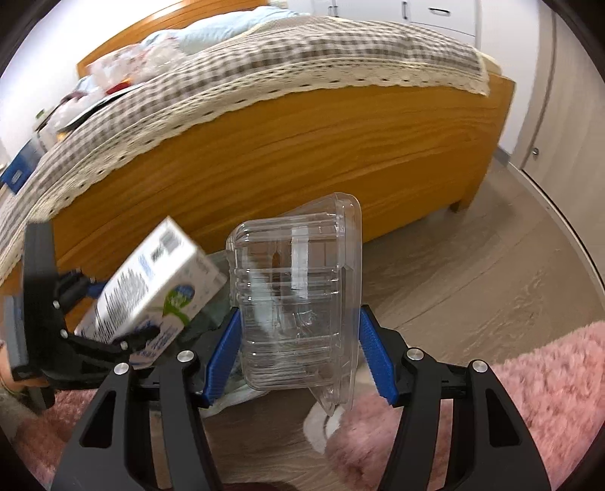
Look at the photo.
I want to know how far the wood floor at (472, 272) is from the camera.
[A] 13.9cm
[B] 47.1cm
[C] 25.6cm
[D] 86.5cm
Answer: [B]
need distance point (470, 324) to the checked cover at (264, 64)
[A] 104.9cm
[B] 58.9cm
Answer: [B]
Estimate how far from the lens the checked cover at (264, 64) is.
[A] 8.7cm
[B] 16.8cm
Answer: [B]
i need the depth for point (327, 171)
[A] 30.0cm
[B] 15.1cm
Answer: [A]
How far back from the lens is point (436, 284)?
[A] 47.2cm
[B] 26.3cm
Answer: [A]
Assess if point (106, 255) is at a larger distance from the camera than point (352, 76).
[A] No
[B] Yes
Answer: [B]
Need to know how much deeper point (410, 332) is than point (252, 367).
[A] 20.6cm
[B] 30.6cm
[C] 9.4cm
[D] 13.9cm
Answer: [B]
does the camera sit more than 96cm from point (470, 324)
[A] Yes
[B] No
Answer: [B]
